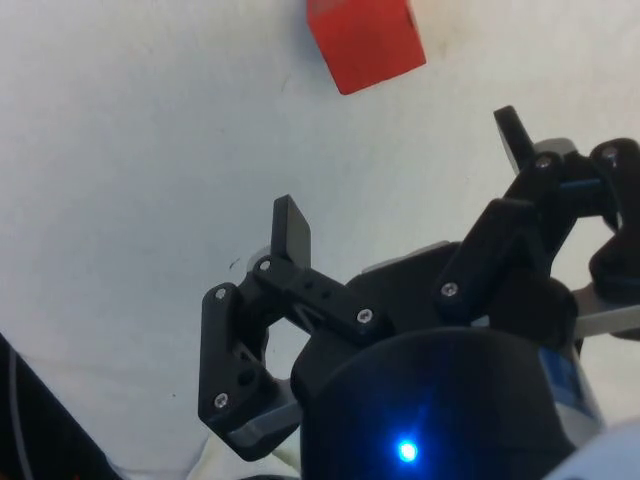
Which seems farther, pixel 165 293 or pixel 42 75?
pixel 165 293

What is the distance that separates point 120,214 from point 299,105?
0.551 feet

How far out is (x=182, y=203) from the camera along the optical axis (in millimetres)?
457

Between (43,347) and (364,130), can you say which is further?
(43,347)

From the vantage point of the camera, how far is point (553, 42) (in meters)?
0.37

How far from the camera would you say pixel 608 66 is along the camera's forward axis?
1.251 ft

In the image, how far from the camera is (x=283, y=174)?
0.44 metres

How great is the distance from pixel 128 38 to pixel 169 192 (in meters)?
0.12

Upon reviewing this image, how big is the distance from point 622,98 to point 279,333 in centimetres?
33.9

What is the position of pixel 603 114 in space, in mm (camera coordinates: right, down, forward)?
(186, -90, 406)

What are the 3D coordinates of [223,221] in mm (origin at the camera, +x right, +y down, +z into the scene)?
(-76, -23, 470)

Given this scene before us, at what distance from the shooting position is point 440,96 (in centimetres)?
39.4

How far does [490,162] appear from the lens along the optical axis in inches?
17.01

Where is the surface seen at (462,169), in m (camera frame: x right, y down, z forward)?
(0.101, -0.058, 0.436)

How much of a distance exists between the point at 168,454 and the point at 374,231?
431 mm

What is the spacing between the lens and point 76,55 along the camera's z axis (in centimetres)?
37.3

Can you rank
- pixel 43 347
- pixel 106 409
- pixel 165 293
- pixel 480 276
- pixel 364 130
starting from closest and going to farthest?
1. pixel 480 276
2. pixel 364 130
3. pixel 165 293
4. pixel 43 347
5. pixel 106 409

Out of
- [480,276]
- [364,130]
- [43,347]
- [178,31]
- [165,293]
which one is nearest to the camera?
[480,276]

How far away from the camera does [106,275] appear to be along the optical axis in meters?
0.51

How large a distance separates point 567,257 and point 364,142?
206mm

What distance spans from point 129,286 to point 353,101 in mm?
258

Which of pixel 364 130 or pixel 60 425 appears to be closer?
pixel 364 130

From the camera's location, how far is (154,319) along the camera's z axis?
0.56 meters
